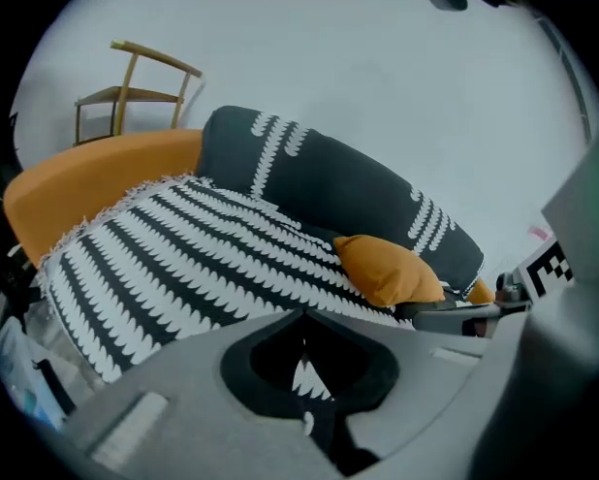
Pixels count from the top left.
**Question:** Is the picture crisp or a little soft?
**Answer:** A little soft

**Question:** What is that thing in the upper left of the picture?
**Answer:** It is a wooden chair.

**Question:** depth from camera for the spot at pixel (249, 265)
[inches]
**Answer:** About 10.1 in

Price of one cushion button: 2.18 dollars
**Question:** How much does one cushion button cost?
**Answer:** One cushion button costs 2.18 dollars.

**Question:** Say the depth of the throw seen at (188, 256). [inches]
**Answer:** About 8.7 in

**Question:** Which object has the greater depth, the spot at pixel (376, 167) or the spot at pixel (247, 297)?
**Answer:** The spot at pixel (376, 167)

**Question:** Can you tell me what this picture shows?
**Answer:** A wide-angle view past a grey gripper shows an orange couch draped with dark and white patterned fabric, with a wooden chair behind it against a pale wall.

